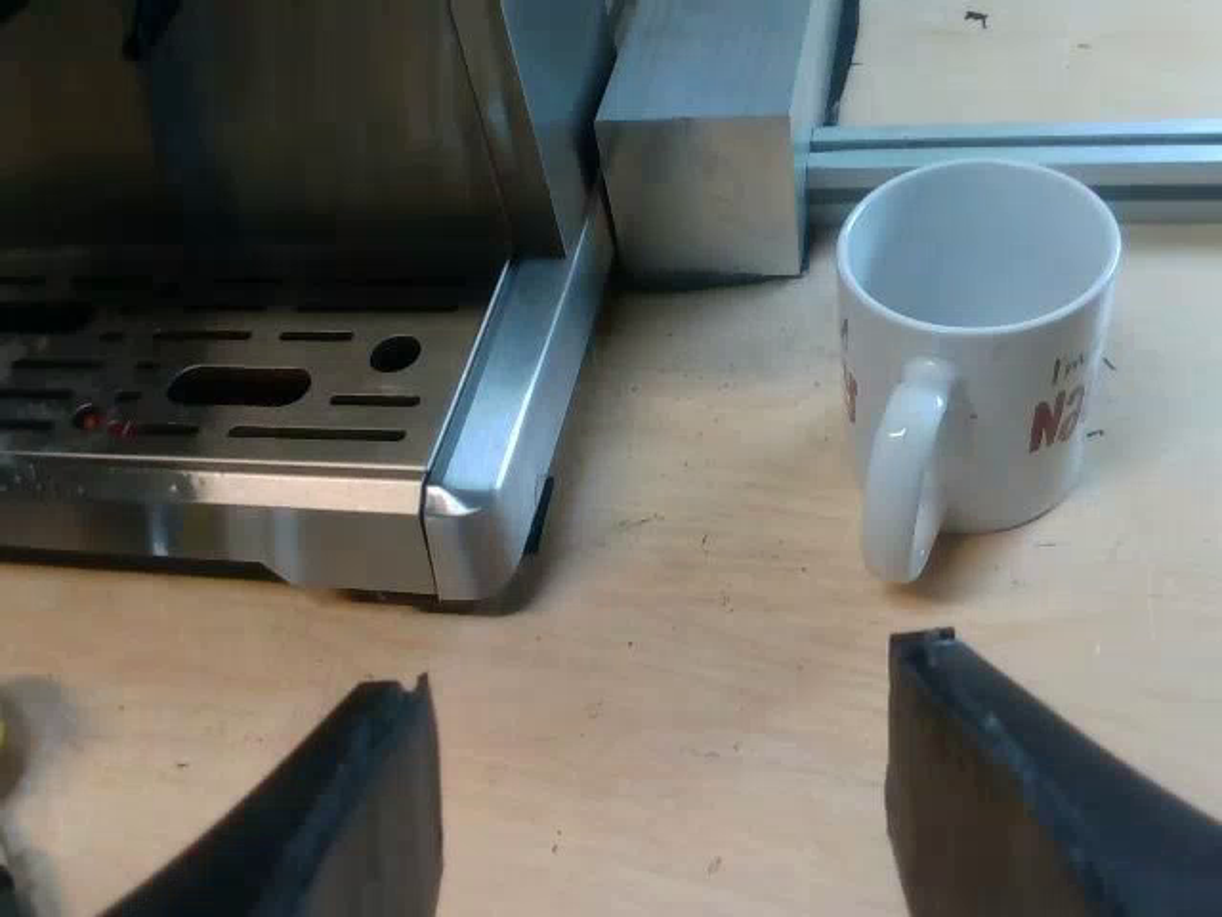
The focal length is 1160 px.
the white mug seen at (978, 266) measured width (inches)	2.9
the grey metal block seen at (715, 96) distance from lens (inches)	17.7
longest side of the white mug seen at (978, 266) (inches)	4.7
the white mug seen at (978, 266) camera range (inches)	15.5
